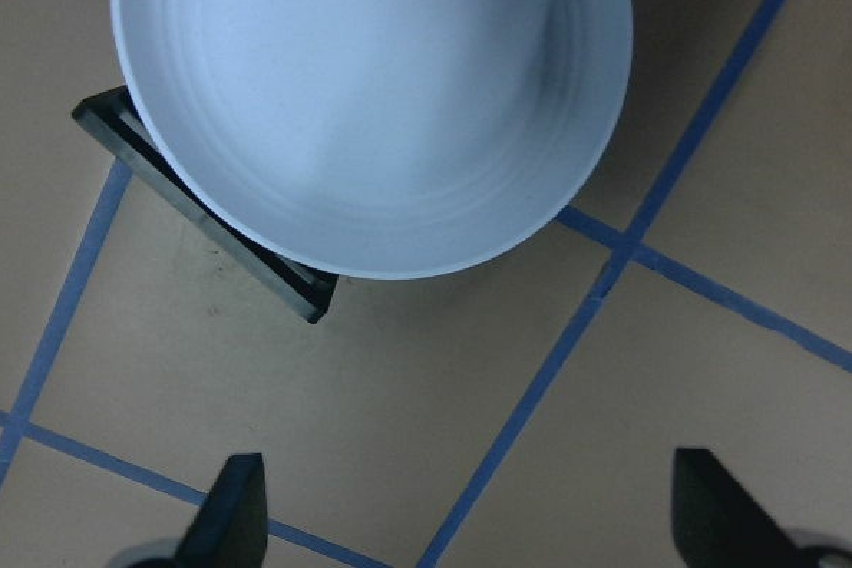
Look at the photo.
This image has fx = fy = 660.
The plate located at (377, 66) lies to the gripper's left.
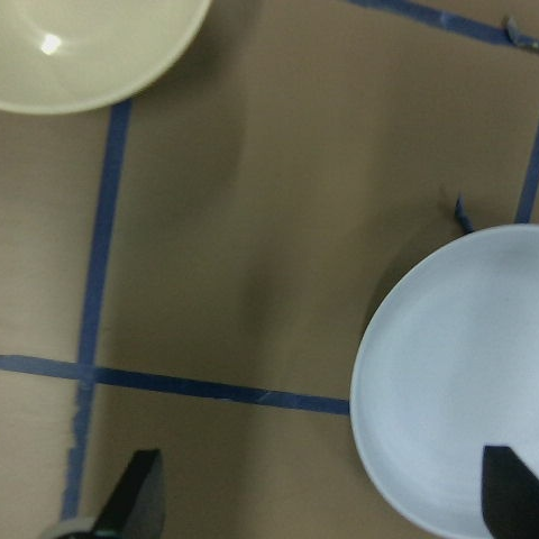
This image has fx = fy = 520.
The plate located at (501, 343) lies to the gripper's right.
